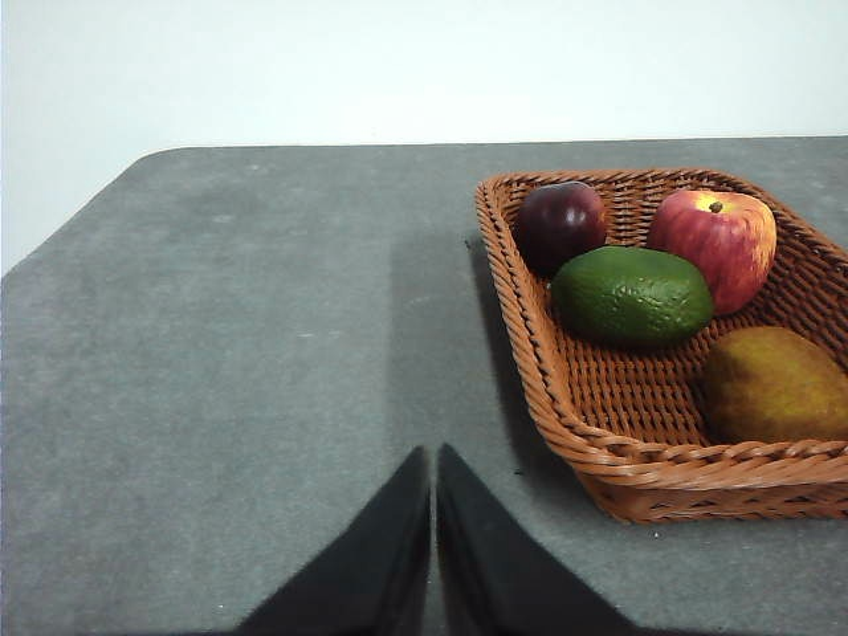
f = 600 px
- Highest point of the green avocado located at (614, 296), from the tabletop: 6.1 centimeters
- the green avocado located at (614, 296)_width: 5.4 centimeters
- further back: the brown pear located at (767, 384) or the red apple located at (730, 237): the red apple
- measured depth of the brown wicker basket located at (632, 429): 28.7 centimeters
